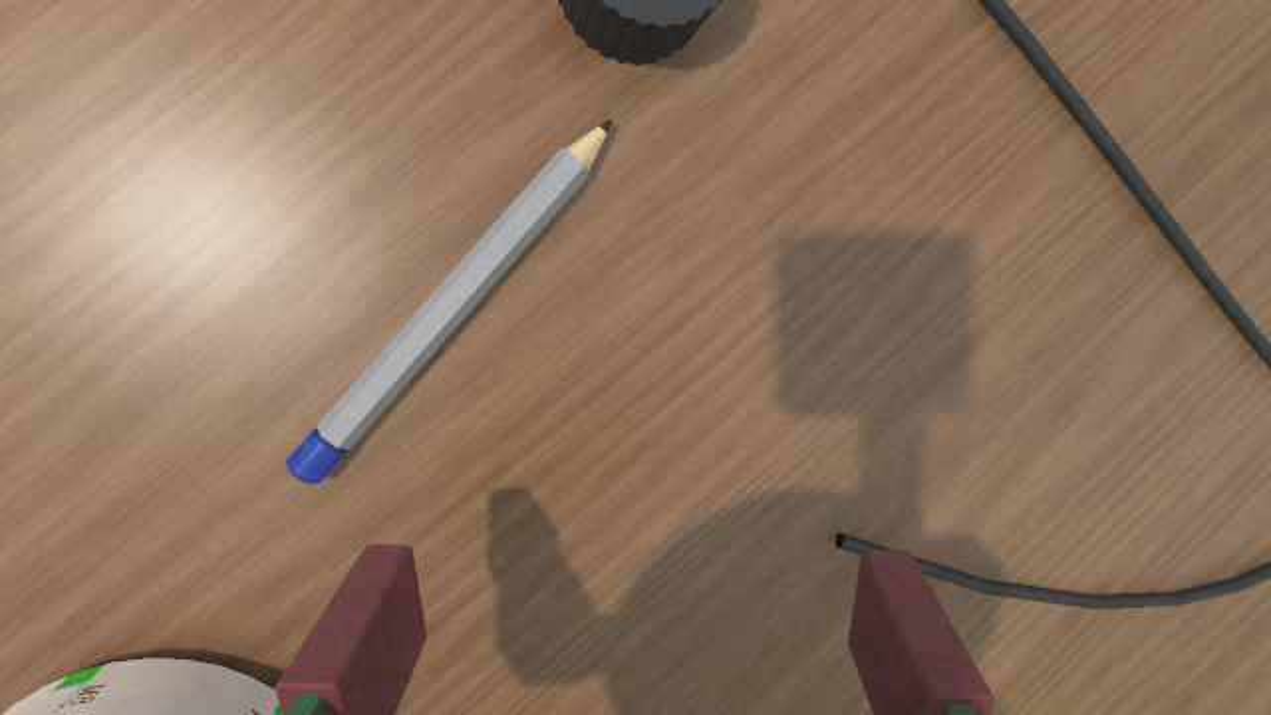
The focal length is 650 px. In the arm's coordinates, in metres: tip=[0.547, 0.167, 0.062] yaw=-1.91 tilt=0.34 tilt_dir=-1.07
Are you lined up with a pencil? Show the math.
Pencil: pixel (445, 308)
Where the gripper would land: (594, 498)
Error right in the picture ≈ -0.035 m
Error up in the picture ≈ 0.052 m
Picture right, in the arm's axes = (cos(yaw), sin(yaw)) = (cos(-1.91), sin(-1.91)) = (-0.333, -0.943)
Picture up, in the arm's axes = (-sin(yaw), cos(yaw)) = (0.943, -0.333)
Move = error right × picture right + error up × picture up = -0.035 × (-0.333, -0.943) + 0.052 × (0.943, -0.333) = (0.061, 0.016) m
New position = tip + move = (0.547, 0.167) + (0.061, 0.016) = (0.608, 0.183) m
Length of the move = √(0.061² + 0.016²) = 0.063 m
Lined up (within 0.02 m)? 0.063 ≥ 0.02, so no
